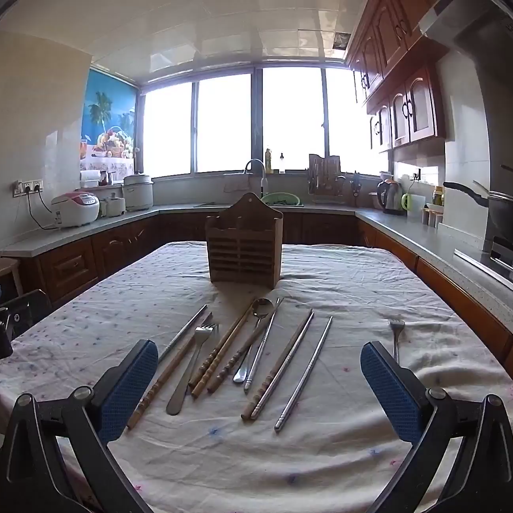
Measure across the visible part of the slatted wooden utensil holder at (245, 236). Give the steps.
Actual size ≈ 19.1 cm
Edge pixels: (240, 282), (246, 193)
Size in pixels = √((246 - 240)² + (282 - 193)²) = 89 px
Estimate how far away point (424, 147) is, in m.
1.05
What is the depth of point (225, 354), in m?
0.29
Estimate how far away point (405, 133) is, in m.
1.10
